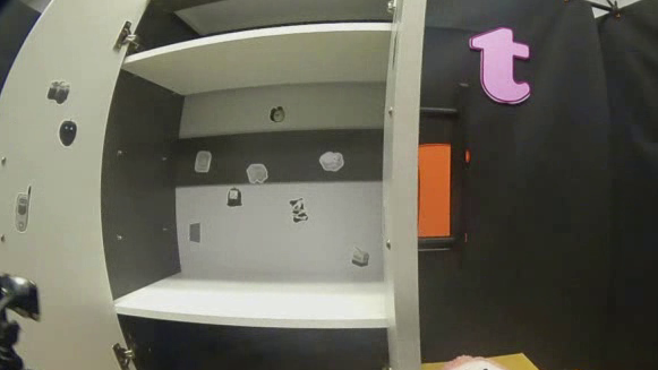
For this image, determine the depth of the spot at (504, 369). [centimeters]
roughly 61.0 cm
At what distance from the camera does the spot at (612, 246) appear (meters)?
roughly 0.873 m
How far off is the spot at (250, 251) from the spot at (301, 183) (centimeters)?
roughly 20.4 cm
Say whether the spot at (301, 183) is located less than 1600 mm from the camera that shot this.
yep
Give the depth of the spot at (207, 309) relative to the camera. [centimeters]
roughly 51.5 cm
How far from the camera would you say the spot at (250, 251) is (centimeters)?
roughly 79.5 cm
